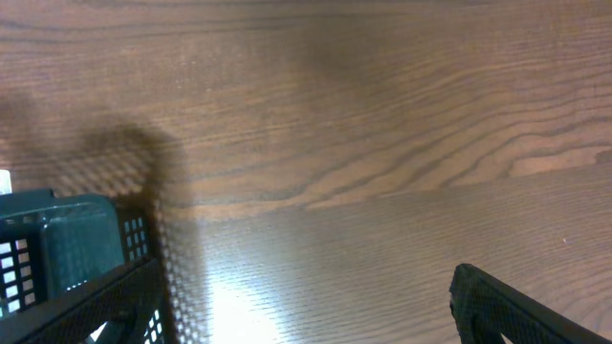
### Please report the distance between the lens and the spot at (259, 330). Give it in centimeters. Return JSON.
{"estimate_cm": 31.0}

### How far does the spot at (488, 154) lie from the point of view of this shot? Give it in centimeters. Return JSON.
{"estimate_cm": 33.2}

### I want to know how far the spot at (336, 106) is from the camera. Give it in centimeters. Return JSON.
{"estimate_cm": 32.3}

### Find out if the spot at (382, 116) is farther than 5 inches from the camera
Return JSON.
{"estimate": true}

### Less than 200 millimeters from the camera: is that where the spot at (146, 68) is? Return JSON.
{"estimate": false}

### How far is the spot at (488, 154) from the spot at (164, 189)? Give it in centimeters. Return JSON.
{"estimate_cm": 34.0}

